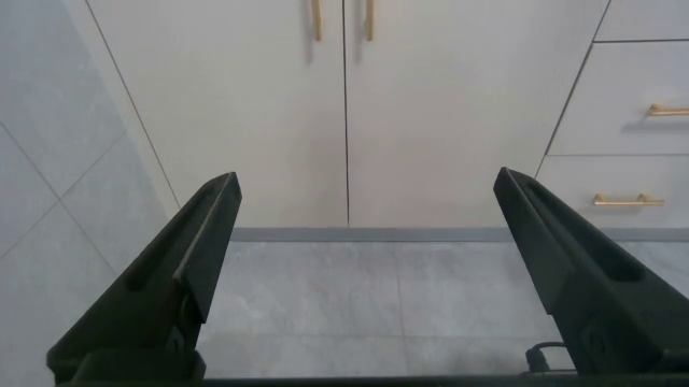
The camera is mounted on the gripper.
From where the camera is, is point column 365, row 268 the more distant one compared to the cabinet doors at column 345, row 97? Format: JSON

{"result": true}

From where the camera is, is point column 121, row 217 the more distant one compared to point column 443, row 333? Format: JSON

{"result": false}

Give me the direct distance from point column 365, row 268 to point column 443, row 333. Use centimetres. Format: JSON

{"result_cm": 25.2}

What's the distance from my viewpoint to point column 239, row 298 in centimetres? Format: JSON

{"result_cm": 89.1}

